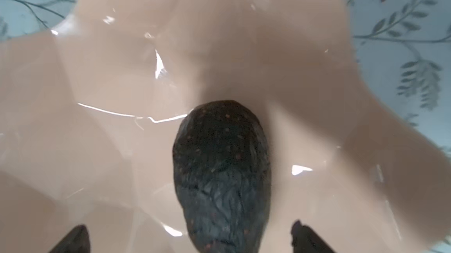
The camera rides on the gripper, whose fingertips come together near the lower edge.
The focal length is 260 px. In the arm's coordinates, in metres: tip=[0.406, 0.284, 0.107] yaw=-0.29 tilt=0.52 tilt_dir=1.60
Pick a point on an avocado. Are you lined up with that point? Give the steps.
Avocado: at (221, 183)
Spot straight below the gripper: (208, 205)
Error right in the picture ≈ 0.006 m
Error up in the picture ≈ 0.011 m
Picture right, in the arm's axes = (cos(yaw), sin(yaw)) = (cos(-0.29), sin(-0.29)) = (0.958, -0.286)
Picture up, in the arm's axes = (-sin(yaw), cos(yaw)) = (0.286, 0.958)
Move = error right × picture right + error up × picture up = 0.006 × (0.958, -0.286) + 0.011 × (0.286, 0.958) = (0.009, 0.009) m
Target = tip + move = (0.406, 0.284) + (0.009, 0.009) = (0.415, 0.293) m
Length of the move = √(0.009² + 0.009²) = 0.013 m
Lined up (within 0.02 m)? 0.013 < 0.02, so yes
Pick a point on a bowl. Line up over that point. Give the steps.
Bowl: at (25, 89)
Spot straight below the gripper: (208, 205)
Error right in the picture ≈ -0.104 m
Error up in the picture ≈ 0.052 m
Picture right, in the arm's axes = (cos(yaw), sin(yaw)) = (cos(-0.29), sin(-0.29)) = (0.958, -0.286)
Picture up, in the arm's axes = (-sin(yaw), cos(yaw)) = (0.286, 0.958)
Move = error right × picture right + error up × picture up = -0.104 × (0.958, -0.286) + 0.052 × (0.286, 0.958) = (-0.085, 0.080) m
Target = tip + move = (0.406, 0.284) + (-0.085, 0.080) = (0.321, 0.364) m
Length of the move = √((-0.085)² + 0.080²) = 0.117 m
Already lined up (within 0.02 m)? 0.117 ≥ 0.02, so no
